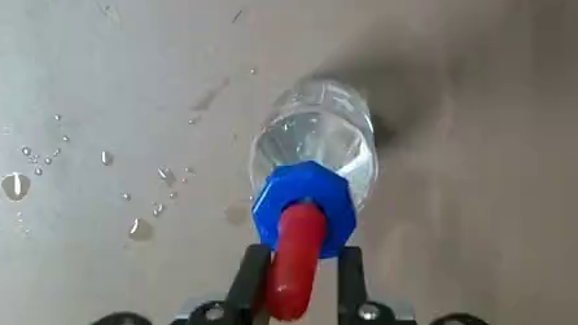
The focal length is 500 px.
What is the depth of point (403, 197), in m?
0.283
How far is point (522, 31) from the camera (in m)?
0.259
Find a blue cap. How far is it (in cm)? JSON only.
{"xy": [305, 183], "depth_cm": 16.7}
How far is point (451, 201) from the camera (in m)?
0.283
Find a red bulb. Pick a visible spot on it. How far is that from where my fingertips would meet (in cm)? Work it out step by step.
Where the fingertips would meet: at (307, 271), depth ≈ 15.6 cm
Red bulb: at (302, 223), depth ≈ 15.7 cm
Forward = object depth - fingertip depth = 15.7 - 15.6 = 0.1 cm
Right of the fingertips ≈ -0.2 cm
Down from the fingertips ≈ -1.5 cm
Total distance = sqrt(forward^2 + right^2 + down^2) = sqrt(0.1^2 + (-0.2)^2 + (-1.5)^2) = 1.5 cm
